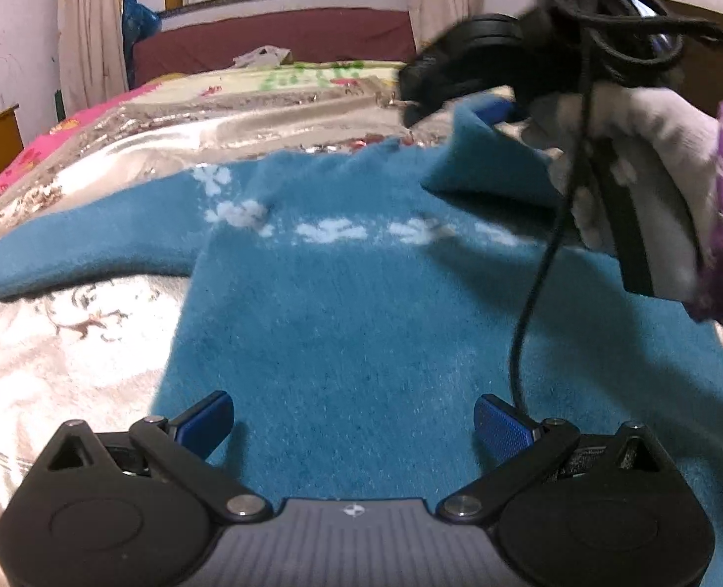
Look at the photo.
Which is the more distant of the spot at (279, 51) and the spot at (385, 333)?

The spot at (279, 51)

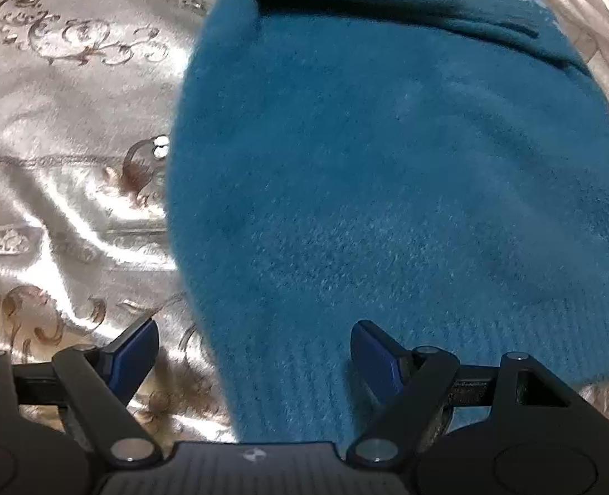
Which is the more distant of the spot at (291, 213) and the spot at (452, 39)?

The spot at (452, 39)

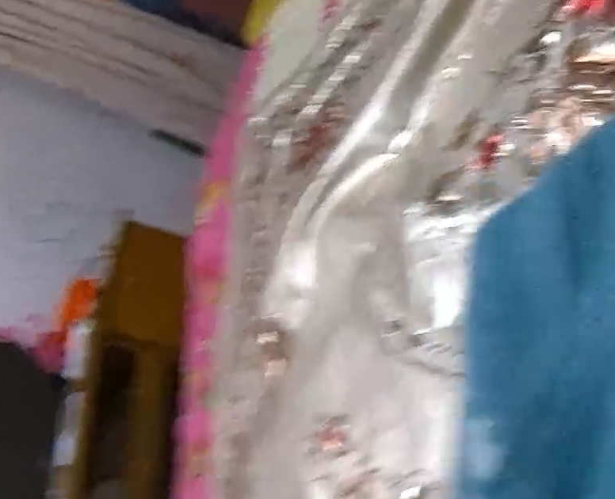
Which is the more distant of the spot at (330, 173) and the spot at (536, 125)?

The spot at (330, 173)

